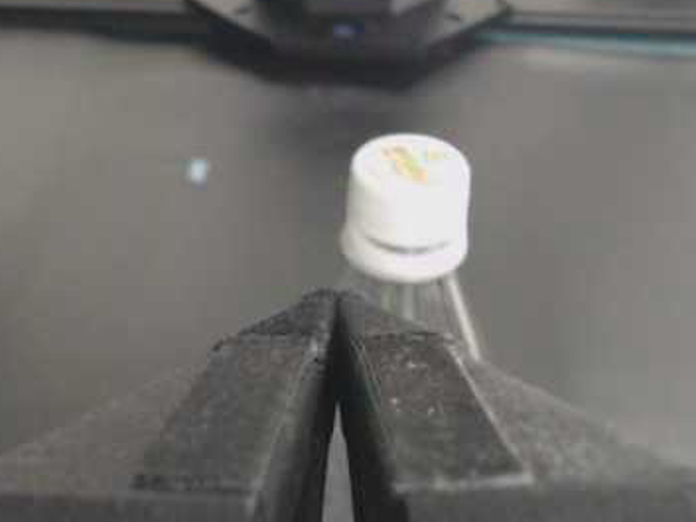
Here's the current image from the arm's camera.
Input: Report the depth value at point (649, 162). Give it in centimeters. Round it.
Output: Somewhere near 68 centimeters.
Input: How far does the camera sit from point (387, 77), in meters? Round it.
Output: About 0.75 meters.
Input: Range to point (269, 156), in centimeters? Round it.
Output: It's 67 centimeters away.
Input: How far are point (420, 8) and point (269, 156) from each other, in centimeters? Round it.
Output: roughly 16 centimeters
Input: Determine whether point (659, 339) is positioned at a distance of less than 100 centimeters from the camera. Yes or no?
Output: yes
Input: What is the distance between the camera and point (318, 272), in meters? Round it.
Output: Somewhere near 0.58 meters.
